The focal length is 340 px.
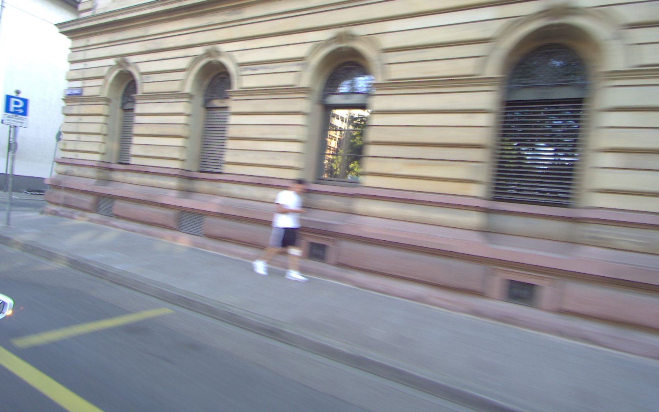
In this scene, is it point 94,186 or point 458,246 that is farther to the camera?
point 94,186

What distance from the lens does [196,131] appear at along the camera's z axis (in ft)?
28.4

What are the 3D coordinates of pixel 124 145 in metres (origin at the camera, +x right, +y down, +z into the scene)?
(-6.22, -2.02, 10.18)

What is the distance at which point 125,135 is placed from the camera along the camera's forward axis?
33.4 feet

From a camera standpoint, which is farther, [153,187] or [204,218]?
[153,187]

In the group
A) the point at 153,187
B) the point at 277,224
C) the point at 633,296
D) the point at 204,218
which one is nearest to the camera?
the point at 633,296

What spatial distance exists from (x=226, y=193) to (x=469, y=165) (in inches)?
199

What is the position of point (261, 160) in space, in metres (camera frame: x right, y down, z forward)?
(-1.49, -1.13, 7.21)

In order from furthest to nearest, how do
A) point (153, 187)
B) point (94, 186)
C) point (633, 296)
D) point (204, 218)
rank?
point (94, 186) > point (153, 187) > point (204, 218) > point (633, 296)

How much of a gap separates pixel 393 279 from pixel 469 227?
4.88 ft

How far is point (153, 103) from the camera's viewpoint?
8.94m

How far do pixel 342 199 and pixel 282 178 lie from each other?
4.41ft

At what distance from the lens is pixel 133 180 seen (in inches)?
357

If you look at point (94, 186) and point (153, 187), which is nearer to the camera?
point (153, 187)

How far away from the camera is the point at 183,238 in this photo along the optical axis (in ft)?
26.1

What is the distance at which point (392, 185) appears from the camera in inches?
234

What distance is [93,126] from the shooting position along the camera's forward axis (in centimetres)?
1002

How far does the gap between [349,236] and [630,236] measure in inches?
156

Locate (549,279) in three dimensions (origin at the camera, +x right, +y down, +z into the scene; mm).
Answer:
(3080, 879, 4774)

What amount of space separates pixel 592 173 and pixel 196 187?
8.02 metres

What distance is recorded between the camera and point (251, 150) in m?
7.40

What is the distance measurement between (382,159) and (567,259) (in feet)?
10.3

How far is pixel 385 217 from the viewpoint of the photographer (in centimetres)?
595
